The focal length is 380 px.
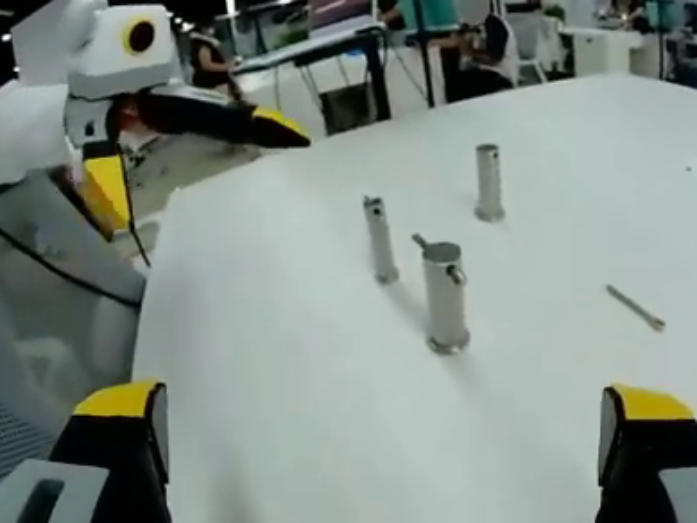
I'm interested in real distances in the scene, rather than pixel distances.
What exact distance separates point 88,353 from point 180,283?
0.115 m

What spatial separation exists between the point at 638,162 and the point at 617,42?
133.49 inches

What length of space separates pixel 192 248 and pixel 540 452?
1.239 feet

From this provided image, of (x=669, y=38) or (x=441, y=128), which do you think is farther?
(x=669, y=38)

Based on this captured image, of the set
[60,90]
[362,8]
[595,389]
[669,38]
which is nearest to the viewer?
[595,389]

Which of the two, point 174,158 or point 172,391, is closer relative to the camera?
point 172,391

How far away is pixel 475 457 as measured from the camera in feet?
0.506

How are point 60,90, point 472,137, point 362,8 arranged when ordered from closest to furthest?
point 60,90 → point 472,137 → point 362,8

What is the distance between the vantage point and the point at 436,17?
5.244 feet

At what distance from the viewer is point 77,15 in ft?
0.550

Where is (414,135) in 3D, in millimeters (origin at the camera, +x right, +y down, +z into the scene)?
(103, -195, 560)

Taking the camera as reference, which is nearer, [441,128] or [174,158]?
[441,128]

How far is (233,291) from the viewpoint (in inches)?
12.29

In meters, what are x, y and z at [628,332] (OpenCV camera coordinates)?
(0.166, 0.047, 0.180)

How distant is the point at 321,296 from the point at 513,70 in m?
2.472

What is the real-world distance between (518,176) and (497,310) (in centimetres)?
21.1

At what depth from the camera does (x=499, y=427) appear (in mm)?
164

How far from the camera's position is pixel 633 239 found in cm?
24.5

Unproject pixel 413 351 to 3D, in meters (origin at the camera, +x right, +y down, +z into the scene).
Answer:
(0.038, 0.054, 0.219)

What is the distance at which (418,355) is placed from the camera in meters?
0.216

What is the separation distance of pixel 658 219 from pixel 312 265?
1.030 feet

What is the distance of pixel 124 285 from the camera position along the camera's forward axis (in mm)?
341

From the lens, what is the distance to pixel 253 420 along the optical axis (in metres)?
0.200
